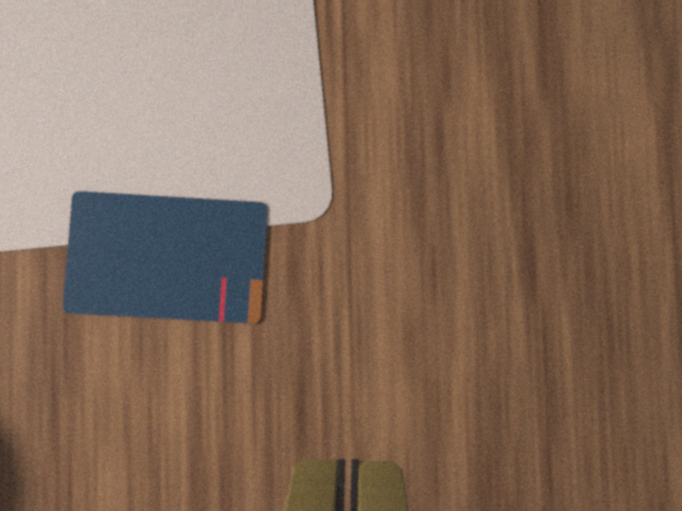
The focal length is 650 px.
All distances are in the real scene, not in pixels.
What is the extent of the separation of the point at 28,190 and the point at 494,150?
0.685 ft

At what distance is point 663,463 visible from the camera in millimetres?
285

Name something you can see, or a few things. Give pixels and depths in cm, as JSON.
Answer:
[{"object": "card", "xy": [165, 257], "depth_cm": 28.9}]

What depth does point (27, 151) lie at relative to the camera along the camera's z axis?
0.962ft

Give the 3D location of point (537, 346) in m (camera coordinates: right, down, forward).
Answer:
(0.088, 0.041, 0.288)

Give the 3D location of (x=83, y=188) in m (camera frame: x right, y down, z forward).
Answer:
(-0.114, -0.029, 0.292)

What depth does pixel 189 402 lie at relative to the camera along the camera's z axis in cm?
28.8

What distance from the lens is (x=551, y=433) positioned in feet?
0.94

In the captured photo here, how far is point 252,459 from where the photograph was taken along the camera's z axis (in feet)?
0.94

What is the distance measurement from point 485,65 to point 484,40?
0.01m

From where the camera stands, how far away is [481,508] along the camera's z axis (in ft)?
0.93

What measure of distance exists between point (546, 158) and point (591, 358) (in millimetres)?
93

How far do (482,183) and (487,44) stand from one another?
6.5 cm

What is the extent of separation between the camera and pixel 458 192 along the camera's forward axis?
0.958ft

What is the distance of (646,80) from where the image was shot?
0.966ft
